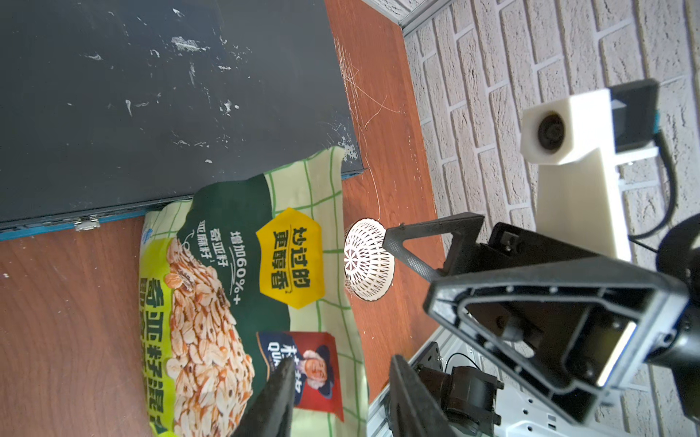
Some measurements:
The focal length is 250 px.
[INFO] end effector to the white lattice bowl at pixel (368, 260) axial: 277 mm
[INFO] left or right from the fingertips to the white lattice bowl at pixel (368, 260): Right
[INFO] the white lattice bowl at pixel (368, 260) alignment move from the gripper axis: Right: 39 mm, down: 145 mm
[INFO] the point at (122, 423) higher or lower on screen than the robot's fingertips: Lower
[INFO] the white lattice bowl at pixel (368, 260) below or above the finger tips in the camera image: Above
